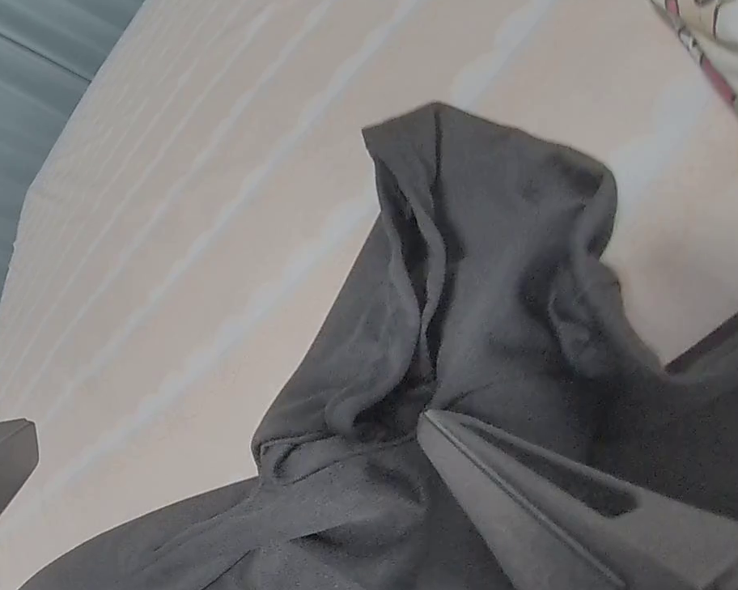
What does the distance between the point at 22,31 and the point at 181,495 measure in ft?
4.58

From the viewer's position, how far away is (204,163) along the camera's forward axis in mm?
290

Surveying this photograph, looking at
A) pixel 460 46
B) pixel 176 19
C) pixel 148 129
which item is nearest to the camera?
pixel 460 46

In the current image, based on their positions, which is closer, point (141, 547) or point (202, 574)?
point (202, 574)

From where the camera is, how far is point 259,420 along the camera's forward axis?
190 millimetres

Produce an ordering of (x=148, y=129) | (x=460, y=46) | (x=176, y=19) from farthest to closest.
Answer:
(x=176, y=19) → (x=148, y=129) → (x=460, y=46)

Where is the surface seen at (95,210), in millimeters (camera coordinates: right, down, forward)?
(-324, -95, 423)

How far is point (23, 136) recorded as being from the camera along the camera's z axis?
101.4cm

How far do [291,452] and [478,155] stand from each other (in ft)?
0.41

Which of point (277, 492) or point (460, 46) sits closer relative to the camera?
point (277, 492)

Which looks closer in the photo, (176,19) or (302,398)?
(302,398)

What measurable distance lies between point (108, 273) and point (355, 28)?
0.30 metres

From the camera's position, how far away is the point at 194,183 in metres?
0.29

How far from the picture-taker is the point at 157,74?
0.45 m

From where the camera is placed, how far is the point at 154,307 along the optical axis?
27.1 centimetres

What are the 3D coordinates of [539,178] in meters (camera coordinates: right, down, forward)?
(0.057, -0.036, 0.138)

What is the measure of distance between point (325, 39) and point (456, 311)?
0.669 ft

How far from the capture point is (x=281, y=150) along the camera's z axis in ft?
0.78

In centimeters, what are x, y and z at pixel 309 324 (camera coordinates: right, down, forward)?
(-2.6, 1.4, 19.1)

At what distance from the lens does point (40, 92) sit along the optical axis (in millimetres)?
950

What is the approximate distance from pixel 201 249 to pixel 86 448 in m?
0.18

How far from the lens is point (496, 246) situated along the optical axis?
139mm

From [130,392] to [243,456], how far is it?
0.12 m
